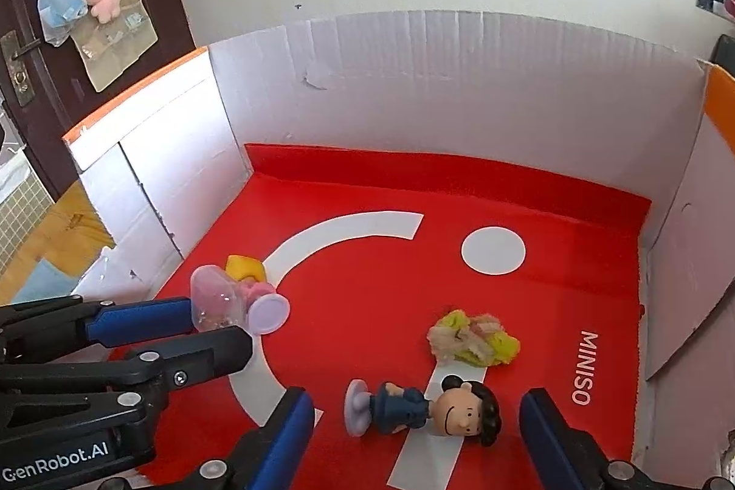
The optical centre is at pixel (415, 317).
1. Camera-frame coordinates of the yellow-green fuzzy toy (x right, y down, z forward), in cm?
(2.2, 1.4, 14.1)
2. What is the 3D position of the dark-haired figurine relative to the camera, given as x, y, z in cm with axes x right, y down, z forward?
(0.3, 3.8, 12.5)
